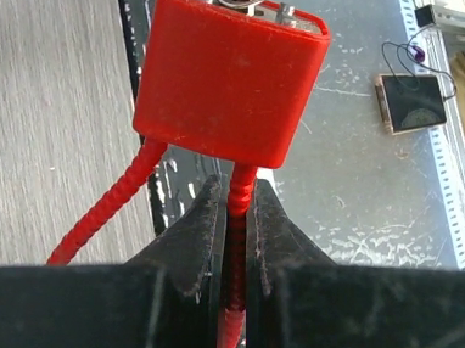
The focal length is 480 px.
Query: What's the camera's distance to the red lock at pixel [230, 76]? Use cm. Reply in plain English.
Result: Seen from the camera, the red lock at pixel [230, 76] lies at a depth of 9.0 cm.
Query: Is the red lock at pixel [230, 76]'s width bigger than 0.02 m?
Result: Yes.
